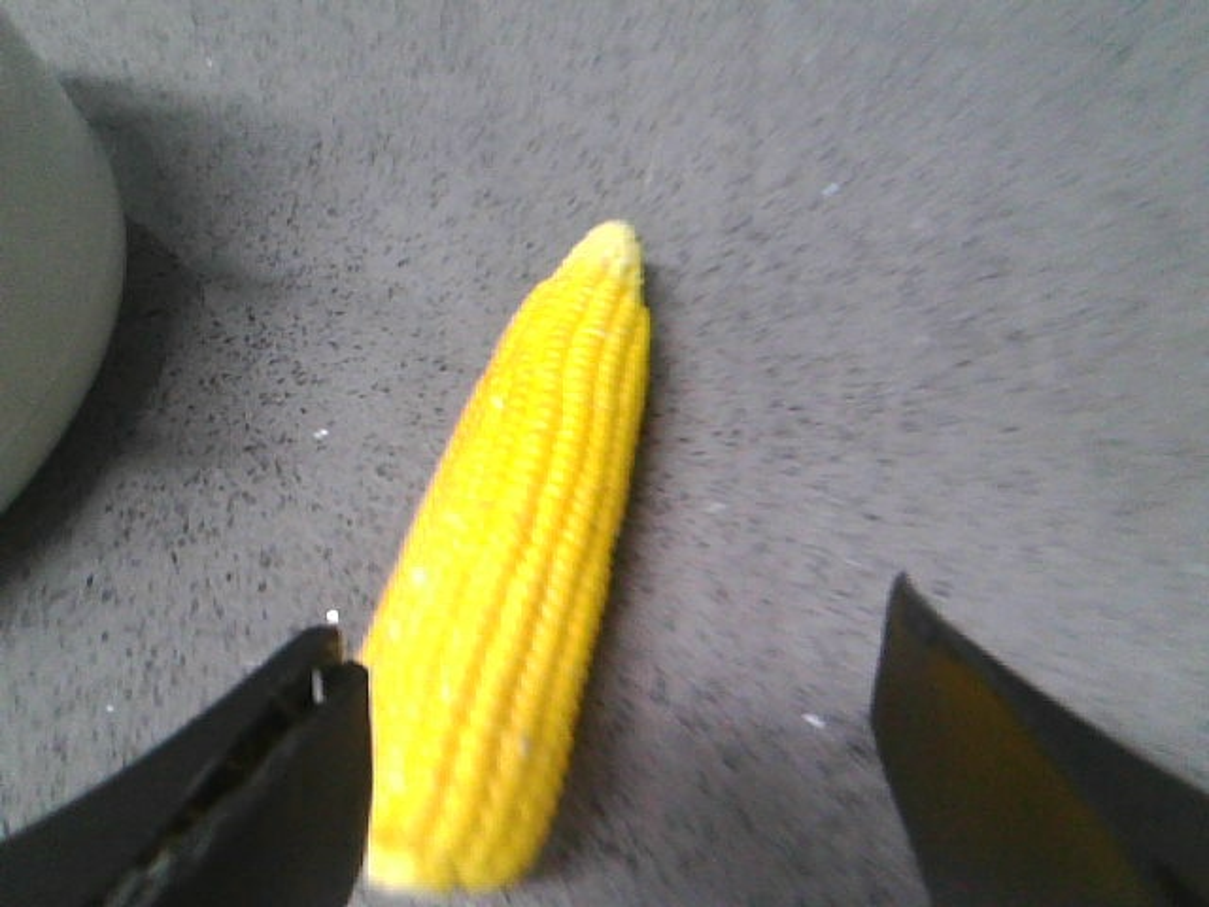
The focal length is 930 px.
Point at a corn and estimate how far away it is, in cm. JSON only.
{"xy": [476, 652], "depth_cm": 20.0}
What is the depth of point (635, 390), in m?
0.255
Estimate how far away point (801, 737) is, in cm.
22.9
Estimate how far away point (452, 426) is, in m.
0.287
